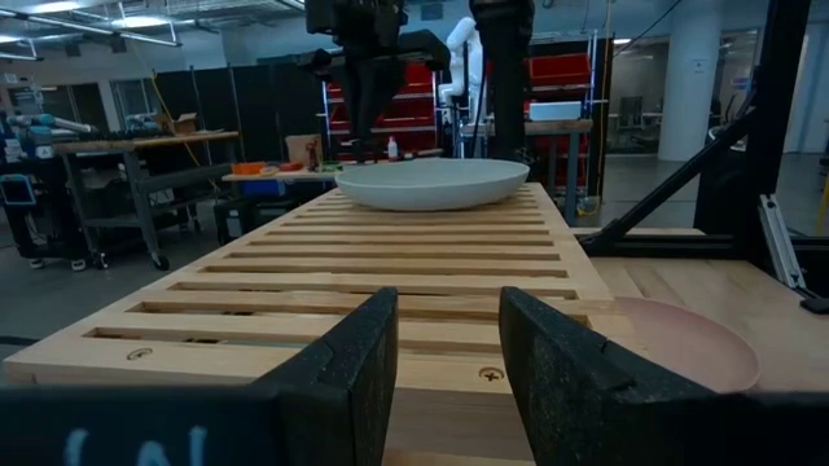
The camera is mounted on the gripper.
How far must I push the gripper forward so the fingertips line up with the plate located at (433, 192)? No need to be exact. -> 11 inches
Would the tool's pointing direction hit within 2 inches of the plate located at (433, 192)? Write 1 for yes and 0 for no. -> 1
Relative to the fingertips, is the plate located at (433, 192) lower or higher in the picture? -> higher
